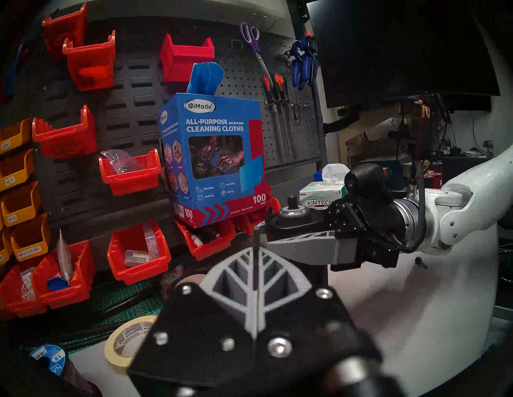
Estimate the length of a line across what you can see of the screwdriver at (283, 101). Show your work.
True span ≈ 24.8 cm
Opposite edges: (279, 74), (290, 143)
Span in the image = √((290 − 279)² + (143 − 74)²) = 70 px
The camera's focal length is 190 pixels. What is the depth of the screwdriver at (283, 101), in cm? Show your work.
Distance from the camera = focal length × true span / span in the image = 190 × 24.8 / 70 = 67.3 cm
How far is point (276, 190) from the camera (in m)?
0.68
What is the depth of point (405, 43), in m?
0.44
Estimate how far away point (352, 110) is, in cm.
67.9
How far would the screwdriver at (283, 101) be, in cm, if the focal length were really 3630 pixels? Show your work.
Distance from the camera = focal length × true span / span in the image = 3630 × 24.8 / 70 = 1286.1 cm
